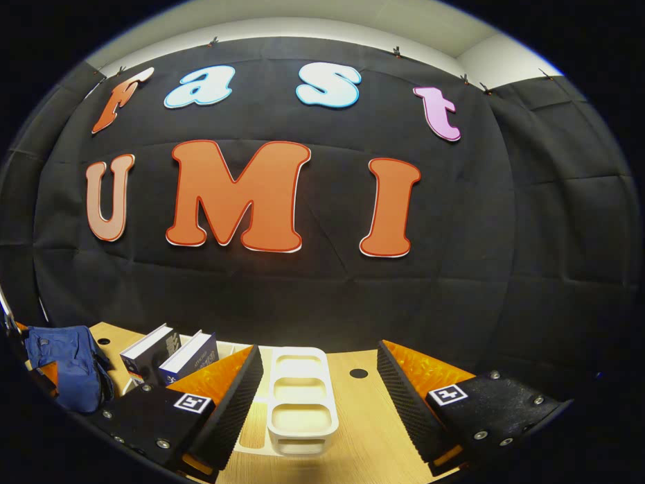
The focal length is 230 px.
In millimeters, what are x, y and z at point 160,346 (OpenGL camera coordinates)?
(-273, -199, -261)

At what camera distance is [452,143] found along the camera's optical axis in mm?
576

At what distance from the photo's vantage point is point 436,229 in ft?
1.919

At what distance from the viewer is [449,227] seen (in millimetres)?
592

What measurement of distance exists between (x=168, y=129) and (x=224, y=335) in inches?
28.01

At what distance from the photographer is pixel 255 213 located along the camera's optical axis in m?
0.496

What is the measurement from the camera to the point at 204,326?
0.547 meters

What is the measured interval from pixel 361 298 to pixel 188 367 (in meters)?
0.466

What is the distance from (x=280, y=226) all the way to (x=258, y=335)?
36.3cm

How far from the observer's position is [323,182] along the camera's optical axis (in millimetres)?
515

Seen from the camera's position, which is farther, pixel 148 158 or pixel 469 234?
pixel 469 234

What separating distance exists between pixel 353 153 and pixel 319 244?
0.276m

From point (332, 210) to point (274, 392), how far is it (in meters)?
0.450

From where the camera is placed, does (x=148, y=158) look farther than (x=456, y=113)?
No

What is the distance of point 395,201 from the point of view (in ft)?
1.797

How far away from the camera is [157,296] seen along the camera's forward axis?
504mm

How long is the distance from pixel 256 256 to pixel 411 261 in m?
0.415

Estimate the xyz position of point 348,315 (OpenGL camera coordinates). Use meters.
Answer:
(0.075, -0.230, -0.586)

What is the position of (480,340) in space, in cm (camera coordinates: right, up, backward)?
(67.0, -45.2, -66.6)

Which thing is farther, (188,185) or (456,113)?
(456,113)

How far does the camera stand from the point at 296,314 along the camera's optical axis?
566 millimetres
